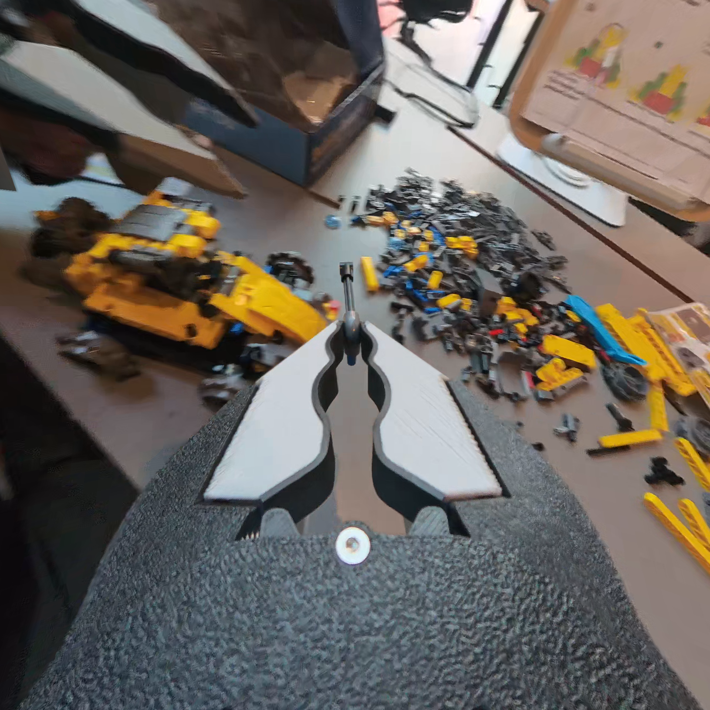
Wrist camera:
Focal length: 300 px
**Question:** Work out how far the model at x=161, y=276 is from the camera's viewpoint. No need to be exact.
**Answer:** 16 cm

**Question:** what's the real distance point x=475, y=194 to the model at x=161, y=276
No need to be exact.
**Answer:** 39 cm

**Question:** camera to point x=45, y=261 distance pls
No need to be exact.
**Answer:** 20 cm

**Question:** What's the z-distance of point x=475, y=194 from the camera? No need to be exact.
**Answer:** 40 cm

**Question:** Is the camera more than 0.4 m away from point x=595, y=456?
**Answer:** no

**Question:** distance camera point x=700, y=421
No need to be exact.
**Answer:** 29 cm

